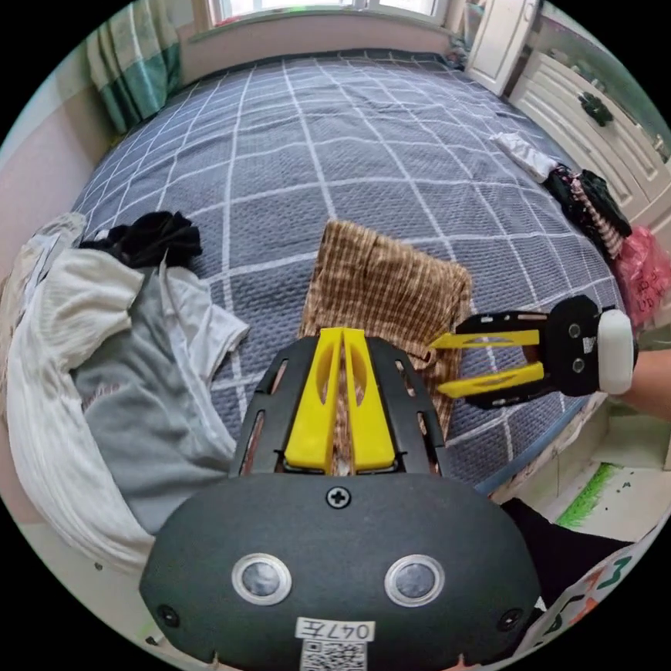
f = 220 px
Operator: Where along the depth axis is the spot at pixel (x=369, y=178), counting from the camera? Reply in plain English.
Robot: In camera coordinates, the spot at pixel (x=369, y=178) has a depth of 14.3 inches.
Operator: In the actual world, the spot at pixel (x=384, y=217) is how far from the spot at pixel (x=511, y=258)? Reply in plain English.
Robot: The actual distance between the spot at pixel (x=384, y=217) and the spot at pixel (x=511, y=258) is close to 11.1 inches.
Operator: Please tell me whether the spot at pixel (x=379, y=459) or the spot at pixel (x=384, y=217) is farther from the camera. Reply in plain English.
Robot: Comparing the spot at pixel (x=379, y=459) with the spot at pixel (x=384, y=217), the object at greater depth is the spot at pixel (x=384, y=217).
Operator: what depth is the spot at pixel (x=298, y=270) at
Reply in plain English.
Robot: The z-distance from the camera to the spot at pixel (x=298, y=270) is 12.1 inches.
